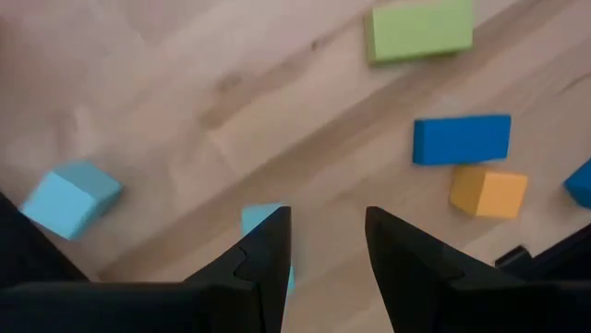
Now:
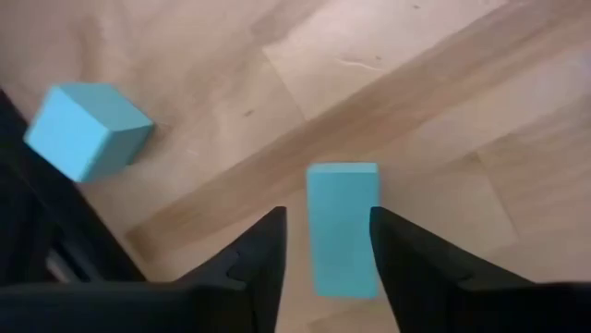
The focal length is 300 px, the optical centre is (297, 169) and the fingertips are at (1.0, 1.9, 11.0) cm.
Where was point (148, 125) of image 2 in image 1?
[119, 188]
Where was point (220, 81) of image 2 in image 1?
[175, 155]
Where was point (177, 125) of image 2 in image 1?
[142, 186]
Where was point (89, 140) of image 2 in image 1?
[78, 207]
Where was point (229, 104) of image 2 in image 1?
[182, 170]
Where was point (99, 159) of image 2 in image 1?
[86, 220]
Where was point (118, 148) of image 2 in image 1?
[98, 209]
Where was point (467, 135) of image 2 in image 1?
[341, 180]
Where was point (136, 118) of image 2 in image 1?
[111, 185]
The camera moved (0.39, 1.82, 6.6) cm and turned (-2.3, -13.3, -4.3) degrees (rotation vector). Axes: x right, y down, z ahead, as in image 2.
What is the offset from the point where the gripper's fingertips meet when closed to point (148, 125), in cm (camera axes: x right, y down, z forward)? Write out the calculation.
Same point in image 1: (119, 188)
Lens distortion: small
Without the rotation = (119, 188) rotated by (2.3, 13.3, 4.3) degrees = (203, 165)
Disparity in x = 203 - 148 = 55 px
Pixels from centre = 203 - 297 = -94 px
Depth = (focal length × move right - pixels from centre × move ahead) / disparity = (300 × 0.39 - (-94) × 6.6) / 55 = (117 - (-620.4)) / 55 = 737.4 / 55 = 13.4 cm
Right of the camera = (x - centre x) × depth / focal length = (148 - 297) × 13.4 / 300 = -6.7 cm
Down from the camera = (y - centre y) × depth / focal length = (125 - 169) × 13.4 / 300 = -2.0 cm
Offset = (right, down, depth) - fingertips = (-6.7, -2.0, 13.4) - (1.0, 1.9, 11.0) = (-7.7, -3.9, 2.4) cm
Between the fingers? no
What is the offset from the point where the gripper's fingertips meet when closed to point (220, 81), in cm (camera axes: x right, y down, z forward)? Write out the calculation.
Same point in image 1: (175, 155)
Lens distortion: small
Without the rotation = (175, 155) rotated by (2.3, 13.3, 4.3) degrees = (252, 138)
Disparity in y = 138 - 81 = 57 px
Pixels from centre = 138 - 169 = -31 px
Depth = (focal length × move down - pixels from centre × move ahead) / disparity = (300 × 1.82 - (-31) × 6.6) / 57 = (546 - (-204.6)) / 57 = 750.6 / 57 = 13.2 cm
Right of the camera = (x - centre x) × depth / focal length = (220 - 297) × 13.2 / 300 = -3.4 cm
Down from the camera = (y - centre y) × depth / focal length = (81 - 169) × 13.2 / 300 = -3.9 cm
Offset = (right, down, depth) - fingertips = (-3.4, -3.9, 13.2) - (1.0, 1.9, 11.0) = (-4.4, -5.8, 2.2) cm
Between the fingers? no
